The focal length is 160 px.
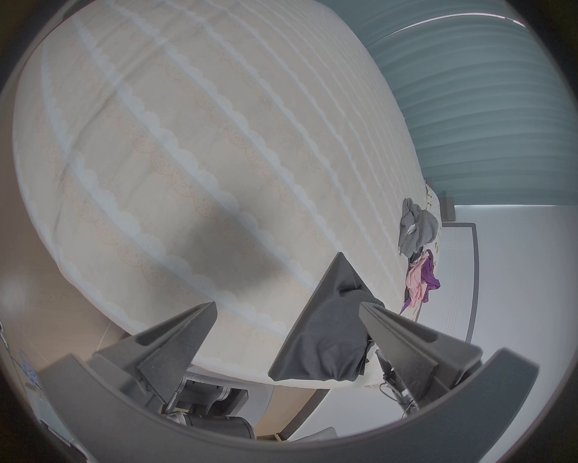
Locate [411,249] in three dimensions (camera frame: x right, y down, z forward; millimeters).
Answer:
(407, 56, 430)

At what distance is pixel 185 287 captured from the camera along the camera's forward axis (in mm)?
123

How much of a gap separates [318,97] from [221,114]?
19.5cm

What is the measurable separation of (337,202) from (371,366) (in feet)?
1.952

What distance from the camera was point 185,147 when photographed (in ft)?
0.390

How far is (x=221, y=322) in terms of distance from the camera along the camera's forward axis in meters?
0.142

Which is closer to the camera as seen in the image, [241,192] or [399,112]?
[241,192]

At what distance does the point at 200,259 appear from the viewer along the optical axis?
0.433 ft

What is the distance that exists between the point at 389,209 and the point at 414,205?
0.230m

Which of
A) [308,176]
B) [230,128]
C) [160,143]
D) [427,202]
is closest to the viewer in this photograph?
[160,143]

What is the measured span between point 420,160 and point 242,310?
182.6 centimetres

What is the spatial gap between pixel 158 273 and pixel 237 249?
0.256 feet

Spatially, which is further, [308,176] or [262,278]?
[308,176]

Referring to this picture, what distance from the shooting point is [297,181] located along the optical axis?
0.199 m

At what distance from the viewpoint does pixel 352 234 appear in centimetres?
27.8

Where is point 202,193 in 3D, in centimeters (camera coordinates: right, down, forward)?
(-8.0, -3.6, 13.2)

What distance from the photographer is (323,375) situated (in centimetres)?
22.5

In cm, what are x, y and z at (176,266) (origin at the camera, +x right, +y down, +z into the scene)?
(-9.9, 3.0, 11.9)

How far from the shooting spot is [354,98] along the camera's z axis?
0.307 metres

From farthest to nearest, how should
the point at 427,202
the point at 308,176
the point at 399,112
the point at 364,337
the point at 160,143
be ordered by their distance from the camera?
1. the point at 427,202
2. the point at 399,112
3. the point at 364,337
4. the point at 308,176
5. the point at 160,143

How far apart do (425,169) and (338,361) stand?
1.800m

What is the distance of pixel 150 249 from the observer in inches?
4.16

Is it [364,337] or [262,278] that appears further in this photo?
[364,337]
